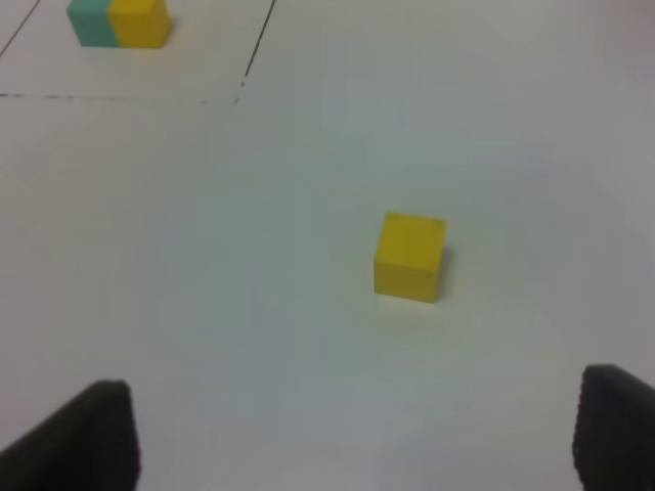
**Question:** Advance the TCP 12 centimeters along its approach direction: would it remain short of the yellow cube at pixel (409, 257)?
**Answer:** yes

